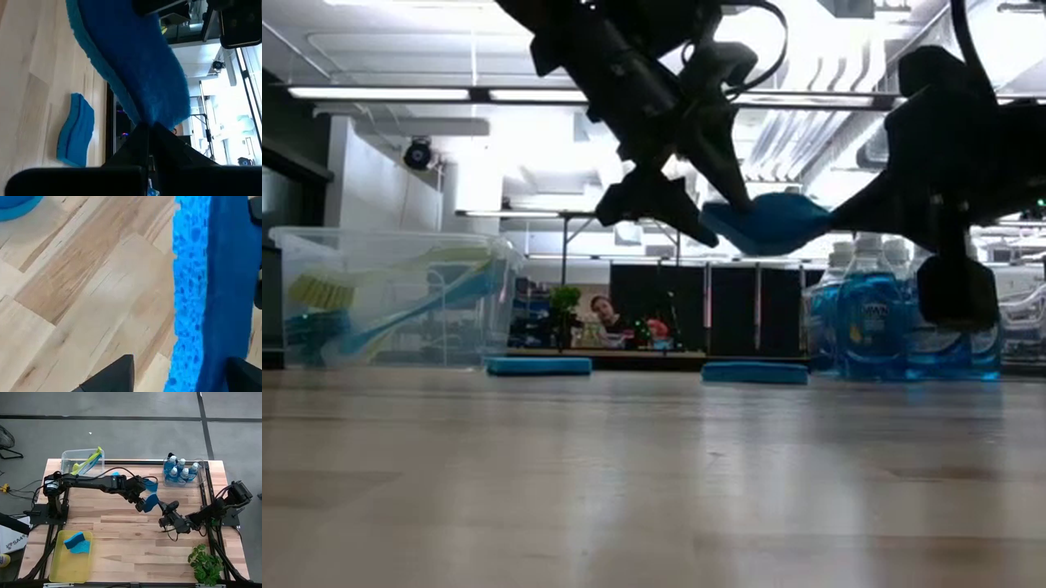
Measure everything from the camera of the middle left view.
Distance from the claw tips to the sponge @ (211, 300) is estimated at 1.3 in.
